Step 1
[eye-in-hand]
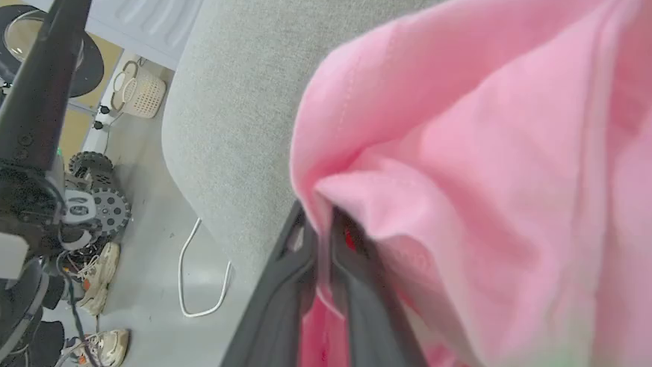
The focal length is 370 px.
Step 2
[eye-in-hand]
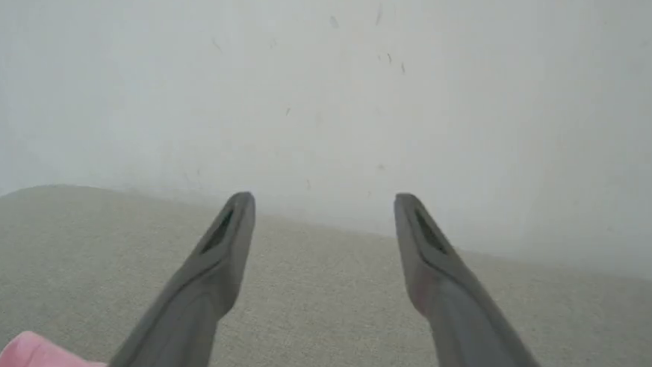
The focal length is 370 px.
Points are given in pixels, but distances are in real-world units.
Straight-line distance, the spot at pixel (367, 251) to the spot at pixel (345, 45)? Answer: Approx. 11.1 in.
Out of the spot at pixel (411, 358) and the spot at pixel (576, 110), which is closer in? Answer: The spot at pixel (411, 358).
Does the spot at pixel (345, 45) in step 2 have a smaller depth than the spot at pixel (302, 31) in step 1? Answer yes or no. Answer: No.
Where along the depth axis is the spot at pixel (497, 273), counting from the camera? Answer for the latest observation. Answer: Approx. 15.9 in.
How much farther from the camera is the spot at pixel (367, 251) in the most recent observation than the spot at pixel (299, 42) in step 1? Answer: 8.0 in.
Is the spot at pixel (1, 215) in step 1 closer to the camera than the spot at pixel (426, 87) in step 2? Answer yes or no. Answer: Yes.
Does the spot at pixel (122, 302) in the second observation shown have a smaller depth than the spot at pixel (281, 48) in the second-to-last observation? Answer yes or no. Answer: No.
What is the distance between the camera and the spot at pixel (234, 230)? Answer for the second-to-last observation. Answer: Approx. 10.6 in.
